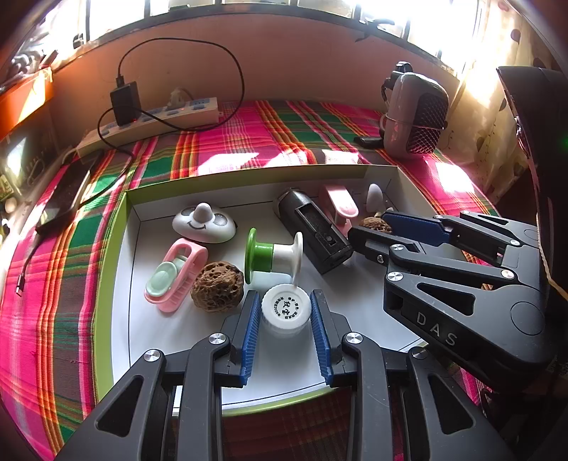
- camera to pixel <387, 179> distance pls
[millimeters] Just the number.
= 193
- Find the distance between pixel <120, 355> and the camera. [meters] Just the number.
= 0.084
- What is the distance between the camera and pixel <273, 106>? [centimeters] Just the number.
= 35.3
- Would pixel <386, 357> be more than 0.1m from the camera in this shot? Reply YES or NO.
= NO
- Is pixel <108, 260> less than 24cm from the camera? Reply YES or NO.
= YES
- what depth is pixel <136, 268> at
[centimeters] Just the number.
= 13.0
